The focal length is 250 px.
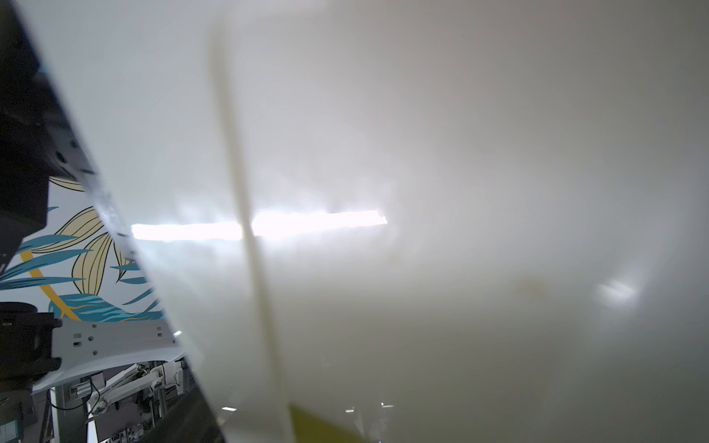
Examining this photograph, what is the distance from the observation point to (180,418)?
6.1 cm

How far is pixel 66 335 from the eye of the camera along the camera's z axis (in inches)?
12.29

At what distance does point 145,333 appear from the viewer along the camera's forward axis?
1.338 ft

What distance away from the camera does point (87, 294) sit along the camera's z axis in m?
0.513

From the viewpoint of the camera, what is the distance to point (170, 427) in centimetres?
6.5

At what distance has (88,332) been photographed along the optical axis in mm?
332

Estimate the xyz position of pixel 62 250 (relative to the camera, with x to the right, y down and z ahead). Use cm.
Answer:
(-55.6, 5.9, 48.2)

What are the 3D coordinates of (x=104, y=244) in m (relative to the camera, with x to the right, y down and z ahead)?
(-0.523, 0.053, 0.531)

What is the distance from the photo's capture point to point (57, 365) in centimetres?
29.3

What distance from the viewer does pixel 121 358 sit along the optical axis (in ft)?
1.155

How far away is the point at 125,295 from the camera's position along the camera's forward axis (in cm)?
55.9

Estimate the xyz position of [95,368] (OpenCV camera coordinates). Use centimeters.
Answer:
(-32.7, 18.1, 31.9)
